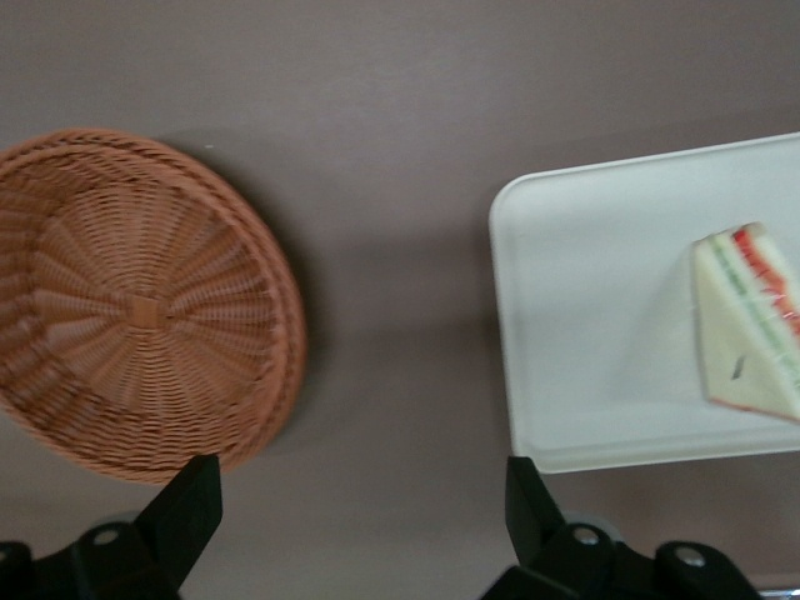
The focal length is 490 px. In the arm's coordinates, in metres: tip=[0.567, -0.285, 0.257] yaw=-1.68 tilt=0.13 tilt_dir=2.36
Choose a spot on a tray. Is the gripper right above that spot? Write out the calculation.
Tray: pixel (589, 326)
Where the gripper would land: (411, 288)
Gap right in the image ≈ 0.149 m
Gap up in the image ≈ -0.033 m
Image right, in the arm's axes = (cos(yaw), sin(yaw)) = (cos(-1.68), sin(-1.68)) = (-0.109, -0.994)
Image up, in the arm's axes = (-sin(yaw), cos(yaw)) = (0.994, -0.109)
Move = gap right · image right + gap up · image up = 0.149 · (-0.109, -0.994) + (-0.033) · (0.994, -0.109) = (-0.049, -0.145) m
New position = tip + move = (0.567, -0.285) + (-0.049, -0.145) = (0.518, -0.430) m
Length of the move = √((-0.049)² + (-0.145)²) = 0.153 m
Lined up (within 0.02 m)? 0.153 ≥ 0.02, so no
